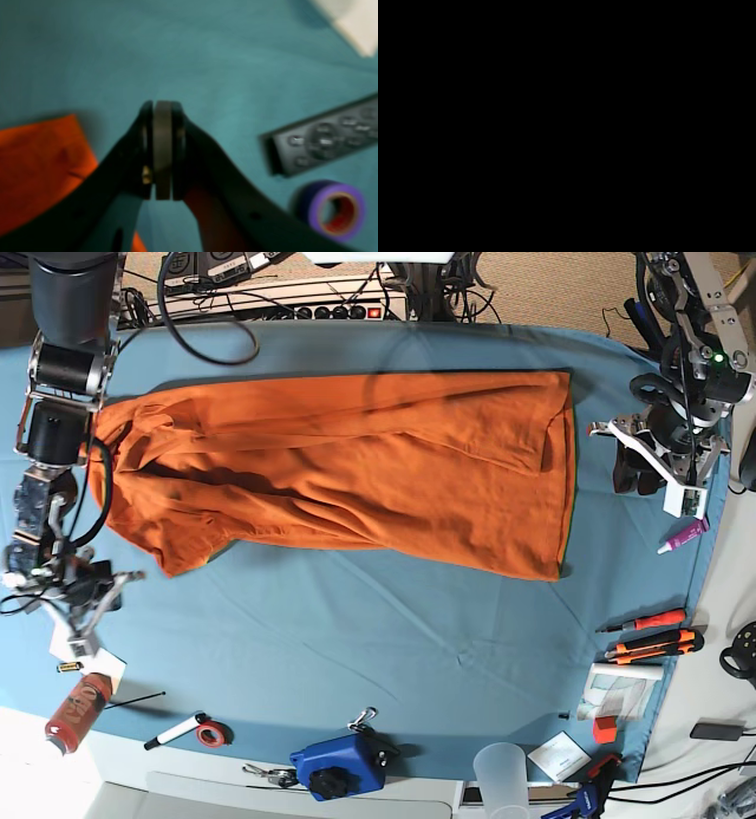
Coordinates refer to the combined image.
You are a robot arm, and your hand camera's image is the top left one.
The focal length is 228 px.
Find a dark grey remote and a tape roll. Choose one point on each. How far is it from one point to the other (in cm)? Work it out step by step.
Dark grey remote: pixel (345, 130), depth ≈ 18.6 cm
Tape roll: pixel (335, 209), depth ≈ 20.3 cm
Offset across the image ≈ 7.1 cm
Depth offset = 20.3 - 18.6 = 1.7 cm
Straight-line distance = √(offset across the image² + depth offset²) = √(7.1² + 1.7²) = 7.3 cm
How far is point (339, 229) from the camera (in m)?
0.192
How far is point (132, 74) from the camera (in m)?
0.172
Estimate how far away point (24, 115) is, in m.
0.164
